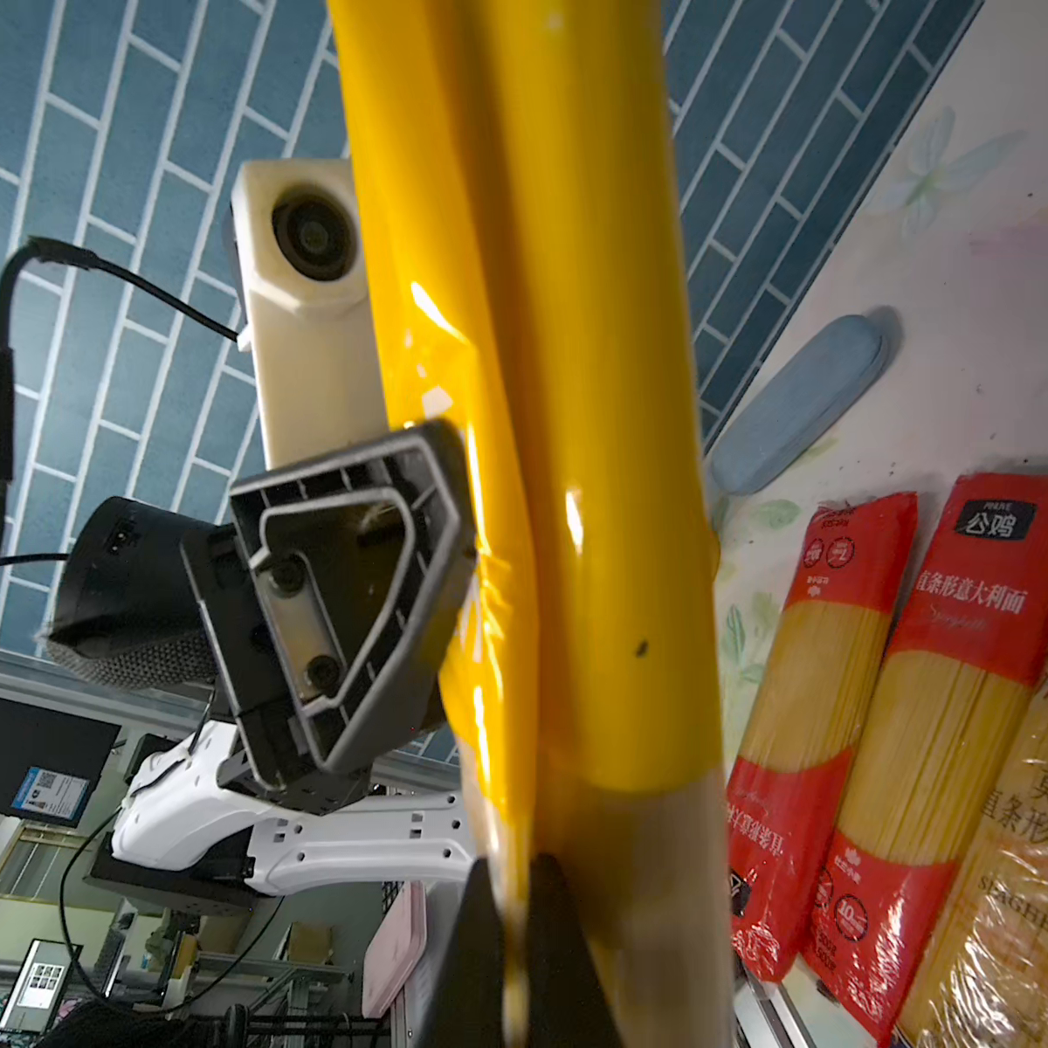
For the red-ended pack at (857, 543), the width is 6.7 centimeters.
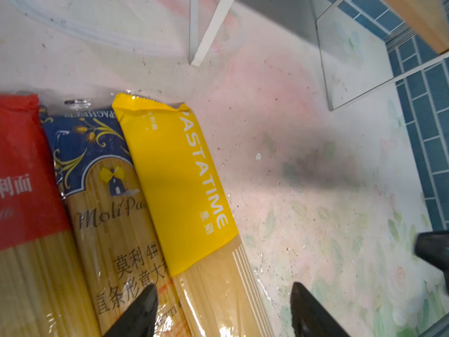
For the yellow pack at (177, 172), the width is 7.5 centimeters.
